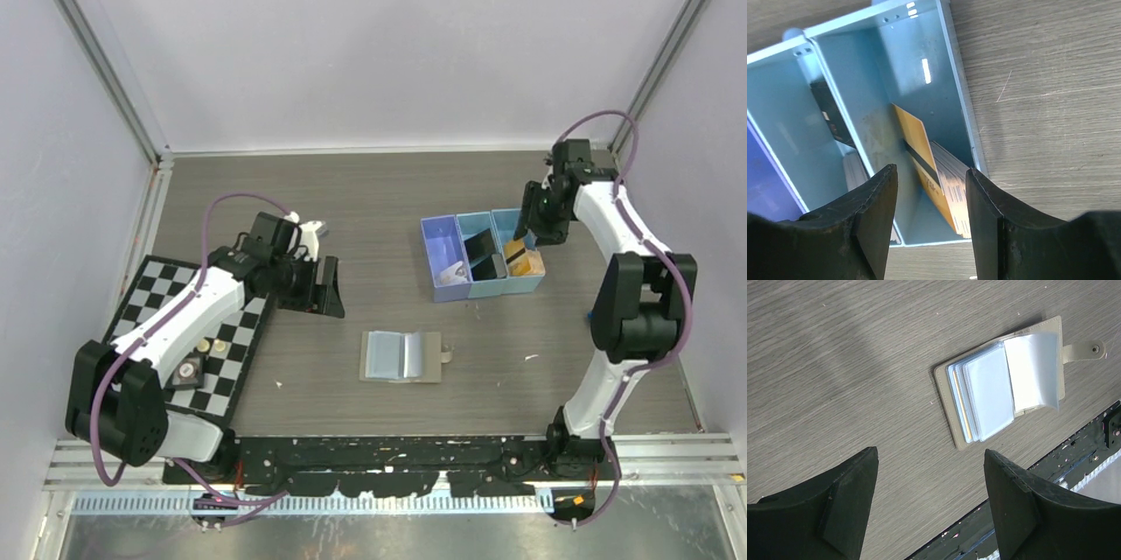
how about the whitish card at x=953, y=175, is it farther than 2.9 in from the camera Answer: yes
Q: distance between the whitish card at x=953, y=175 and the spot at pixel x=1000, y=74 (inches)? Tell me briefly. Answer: Roughly 3.7 in in a straight line.
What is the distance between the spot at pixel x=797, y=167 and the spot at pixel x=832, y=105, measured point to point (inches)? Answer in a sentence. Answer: My estimate is 2.5 in.
